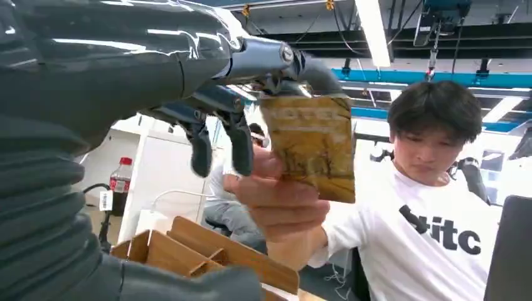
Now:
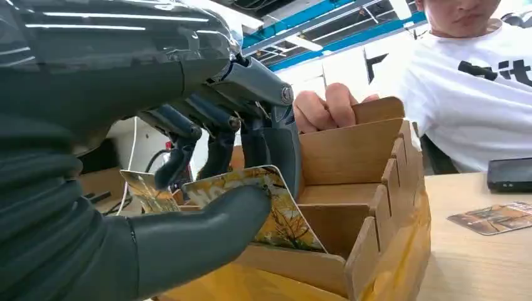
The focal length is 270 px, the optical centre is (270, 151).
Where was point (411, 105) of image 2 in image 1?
[351, 220]
